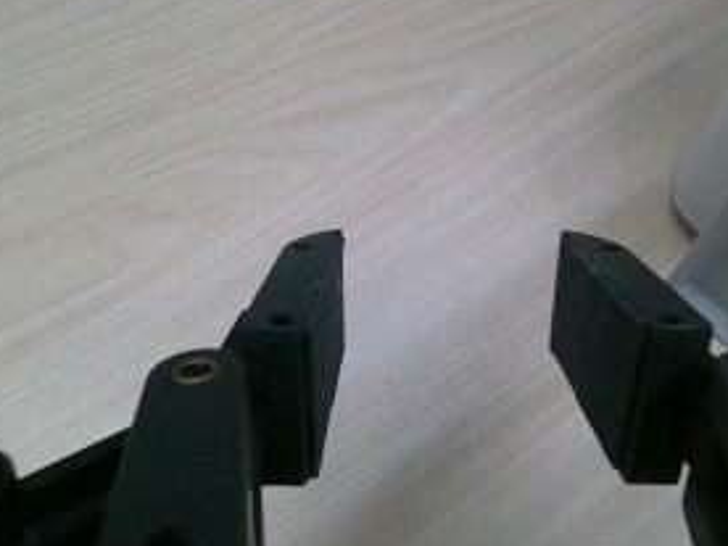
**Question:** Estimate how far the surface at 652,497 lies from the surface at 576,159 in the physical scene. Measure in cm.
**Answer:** 10.6 centimeters

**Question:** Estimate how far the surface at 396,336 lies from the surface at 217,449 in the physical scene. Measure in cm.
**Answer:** 9.4 centimeters

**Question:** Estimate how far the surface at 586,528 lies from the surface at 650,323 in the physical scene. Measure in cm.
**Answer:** 7.3 centimeters

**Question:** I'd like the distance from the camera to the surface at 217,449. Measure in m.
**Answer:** 0.062 meters

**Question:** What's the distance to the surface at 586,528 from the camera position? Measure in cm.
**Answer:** 12.3 centimeters

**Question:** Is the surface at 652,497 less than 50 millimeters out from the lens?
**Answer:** no

